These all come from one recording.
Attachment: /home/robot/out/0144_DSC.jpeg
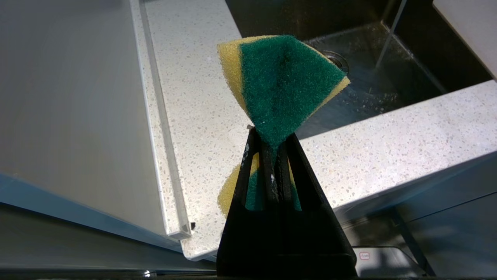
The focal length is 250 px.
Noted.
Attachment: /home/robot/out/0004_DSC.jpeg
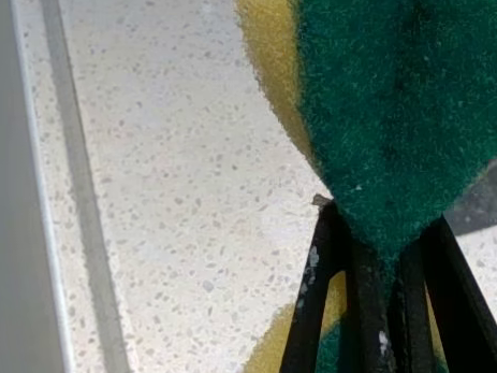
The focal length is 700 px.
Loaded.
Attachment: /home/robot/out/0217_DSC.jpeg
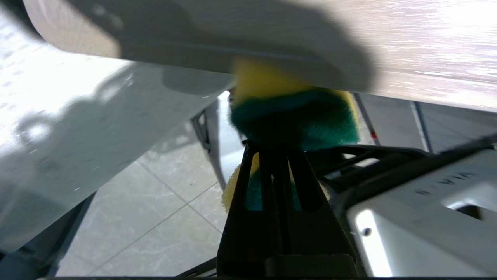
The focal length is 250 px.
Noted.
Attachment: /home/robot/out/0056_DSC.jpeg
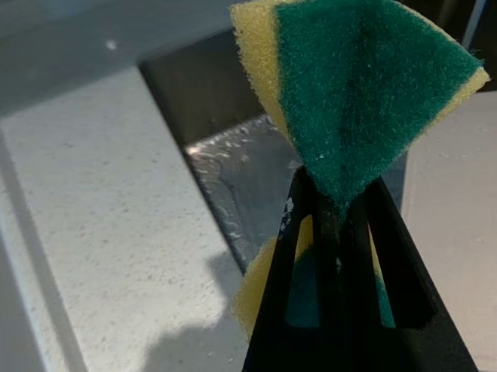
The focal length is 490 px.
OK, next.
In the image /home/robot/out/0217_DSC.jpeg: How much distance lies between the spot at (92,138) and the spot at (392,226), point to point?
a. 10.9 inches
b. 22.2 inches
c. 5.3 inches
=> a.
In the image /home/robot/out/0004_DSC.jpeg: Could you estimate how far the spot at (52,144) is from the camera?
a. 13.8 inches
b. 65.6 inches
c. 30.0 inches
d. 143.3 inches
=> a.
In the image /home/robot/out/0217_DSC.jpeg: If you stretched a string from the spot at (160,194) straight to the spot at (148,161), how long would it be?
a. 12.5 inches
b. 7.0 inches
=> b.
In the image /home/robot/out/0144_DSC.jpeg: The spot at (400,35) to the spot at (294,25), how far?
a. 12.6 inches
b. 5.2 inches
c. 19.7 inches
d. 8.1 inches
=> a.
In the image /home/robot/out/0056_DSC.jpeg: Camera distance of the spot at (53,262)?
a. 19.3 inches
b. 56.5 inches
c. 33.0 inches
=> a.
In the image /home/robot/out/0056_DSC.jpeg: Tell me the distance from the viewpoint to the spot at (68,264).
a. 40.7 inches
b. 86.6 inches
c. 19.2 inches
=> c.
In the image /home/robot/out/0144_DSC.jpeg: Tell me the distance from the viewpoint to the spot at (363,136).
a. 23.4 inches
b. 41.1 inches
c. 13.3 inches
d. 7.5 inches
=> c.
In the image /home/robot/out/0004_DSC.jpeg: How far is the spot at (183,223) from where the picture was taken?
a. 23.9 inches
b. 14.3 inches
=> b.
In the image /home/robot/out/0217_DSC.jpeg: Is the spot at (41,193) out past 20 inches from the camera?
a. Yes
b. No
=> b.
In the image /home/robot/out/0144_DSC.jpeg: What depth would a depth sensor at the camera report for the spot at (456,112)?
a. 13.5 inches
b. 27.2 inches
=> a.
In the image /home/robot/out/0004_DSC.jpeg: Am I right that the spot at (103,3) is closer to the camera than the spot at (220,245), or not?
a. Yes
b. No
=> b.
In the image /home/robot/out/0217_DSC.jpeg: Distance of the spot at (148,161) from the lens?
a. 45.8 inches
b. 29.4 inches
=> a.
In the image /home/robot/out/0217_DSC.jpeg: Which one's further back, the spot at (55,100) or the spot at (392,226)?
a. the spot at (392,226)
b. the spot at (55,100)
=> a.
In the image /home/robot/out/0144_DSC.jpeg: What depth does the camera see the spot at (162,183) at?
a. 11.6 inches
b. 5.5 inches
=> a.
